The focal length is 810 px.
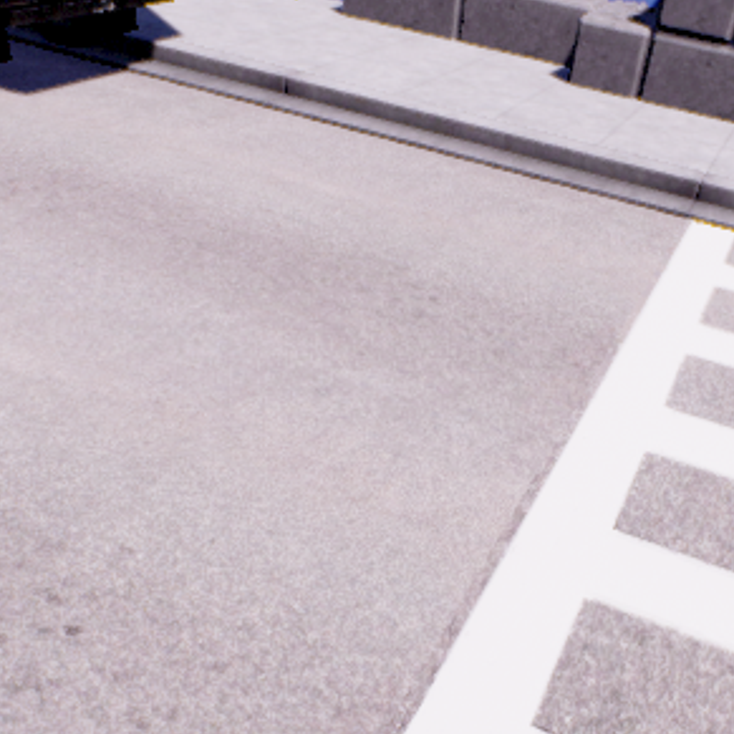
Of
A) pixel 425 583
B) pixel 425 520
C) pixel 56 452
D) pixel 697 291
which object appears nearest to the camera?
pixel 425 583

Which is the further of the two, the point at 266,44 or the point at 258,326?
the point at 266,44

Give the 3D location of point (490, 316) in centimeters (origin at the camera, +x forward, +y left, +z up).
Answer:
(620, -97, 35)

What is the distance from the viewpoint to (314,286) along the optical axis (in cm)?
643

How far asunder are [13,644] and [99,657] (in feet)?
1.17

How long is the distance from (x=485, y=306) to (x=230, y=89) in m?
5.55

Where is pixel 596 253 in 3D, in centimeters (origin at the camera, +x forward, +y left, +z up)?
(738, -212, 99)

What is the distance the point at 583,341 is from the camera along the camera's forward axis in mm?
5952

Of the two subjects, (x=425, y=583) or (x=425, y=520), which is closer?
(x=425, y=583)

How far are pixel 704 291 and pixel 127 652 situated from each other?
18.2 ft

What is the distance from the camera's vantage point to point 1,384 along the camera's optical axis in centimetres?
508

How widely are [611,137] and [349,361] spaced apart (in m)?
5.67

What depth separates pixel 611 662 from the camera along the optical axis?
3398 mm

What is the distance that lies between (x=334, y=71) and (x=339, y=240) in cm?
446

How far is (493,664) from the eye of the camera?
338cm

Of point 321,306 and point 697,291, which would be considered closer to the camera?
point 321,306

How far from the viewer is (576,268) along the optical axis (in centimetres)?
706

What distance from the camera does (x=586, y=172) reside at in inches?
356

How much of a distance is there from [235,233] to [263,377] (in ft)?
7.29

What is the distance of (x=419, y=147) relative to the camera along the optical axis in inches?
373

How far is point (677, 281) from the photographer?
275 inches

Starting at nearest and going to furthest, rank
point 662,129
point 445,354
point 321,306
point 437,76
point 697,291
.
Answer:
1. point 445,354
2. point 321,306
3. point 697,291
4. point 662,129
5. point 437,76

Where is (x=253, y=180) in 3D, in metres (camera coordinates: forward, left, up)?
(8.23, 1.00, 1.68)
